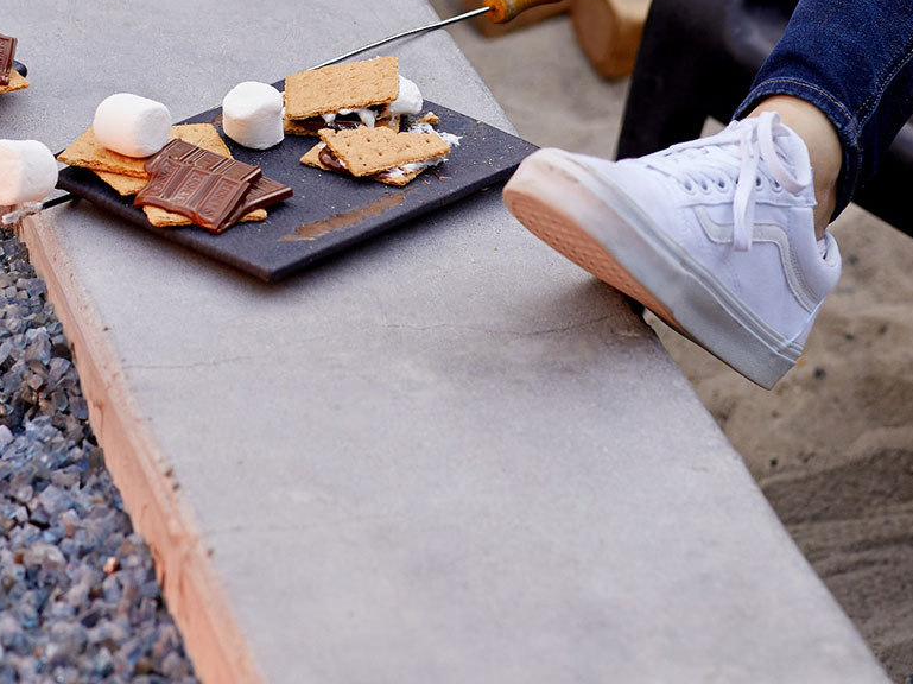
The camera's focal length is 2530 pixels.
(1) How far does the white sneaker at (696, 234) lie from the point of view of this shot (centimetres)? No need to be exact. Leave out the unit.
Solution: 120
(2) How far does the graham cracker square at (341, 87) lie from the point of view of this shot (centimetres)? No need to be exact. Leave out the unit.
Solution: 135
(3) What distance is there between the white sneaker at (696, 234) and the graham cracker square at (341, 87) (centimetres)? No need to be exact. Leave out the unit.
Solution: 23
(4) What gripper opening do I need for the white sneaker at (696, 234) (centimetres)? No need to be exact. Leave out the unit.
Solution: 10
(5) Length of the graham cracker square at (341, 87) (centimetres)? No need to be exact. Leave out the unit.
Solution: 6
